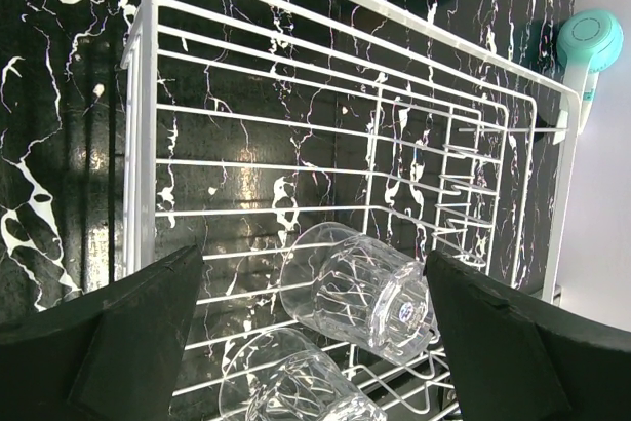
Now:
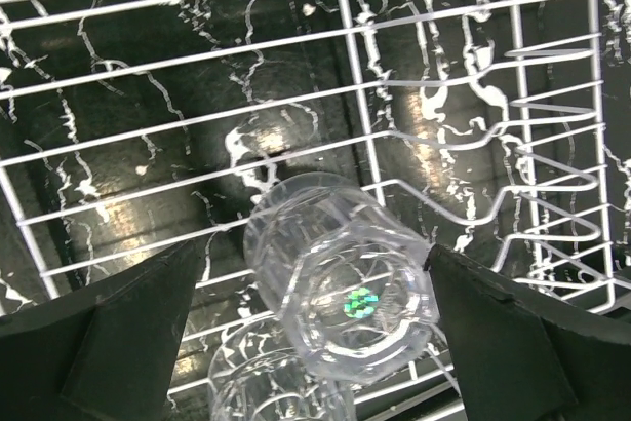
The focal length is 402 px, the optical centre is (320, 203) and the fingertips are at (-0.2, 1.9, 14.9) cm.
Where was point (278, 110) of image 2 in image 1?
[311, 172]
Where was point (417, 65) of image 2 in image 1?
[388, 165]
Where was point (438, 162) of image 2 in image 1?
[386, 233]
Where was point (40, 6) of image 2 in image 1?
[185, 44]
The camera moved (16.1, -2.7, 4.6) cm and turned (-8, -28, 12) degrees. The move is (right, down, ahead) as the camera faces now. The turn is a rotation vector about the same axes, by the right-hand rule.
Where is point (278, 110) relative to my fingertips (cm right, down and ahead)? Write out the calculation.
Match in image 1: (311, 172)
Lens distortion: small
Without the rotation = (311, 172) rotated by (8, 28, -12) degrees = (509, 87)
Disparity in x = 509 - 278 = 231 px
Pixels from centre = 509 - 320 = 189 px
Depth = (focal length * move right - pixels from centre * move ahead) / disparity = (402 * 16.1 - 189 * 4.6) / 231 = (6472.2 - 869.4) / 231 = 5602.8 / 231 = 24.3 cm
Right of the camera = (x - centre x) * depth / focal length = (278 - 320) * 24.3 / 402 = -2.5 cm
Down from the camera = (y - centre y) * depth / focal length = (110 - 203) * 24.3 / 402 = -5.6 cm
Offset = (right, down, depth) - fingertips = (-2.5, -5.6, 24.3) - (-0.2, 1.9, 14.9) = (-2.3, -7.5, 9.4) cm
Between the fingers? no
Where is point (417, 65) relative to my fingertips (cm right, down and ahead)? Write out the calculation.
Match in image 1: (388, 165)
Lens distortion: small
Without the rotation = (388, 165) rotated by (8, 28, -12) degrees = (614, 48)
Disparity in x = 614 - 417 = 197 px
Pixels from centre = 614 - 320 = 294 px
Depth = (focal length * move right - pixels from centre * move ahead) / disparity = (402 * 16.1 - 294 * 4.6) / 197 = (6472.2 - 1352.4) / 197 = 5119.8 / 197 = 26.0 cm
Right of the camera = (x - centre x) * depth / focal length = (417 - 320) * 26.0 / 402 = 6.3 cm
Down from the camera = (y - centre y) * depth / focal length = (65 - 203) * 26.0 / 402 = -8.9 cm
Offset = (right, down, depth) - fingertips = (6.3, -8.9, 26.0) - (-0.2, 1.9, 14.9) = (6.5, -10.8, 11.1) cm
Between the fingers? no
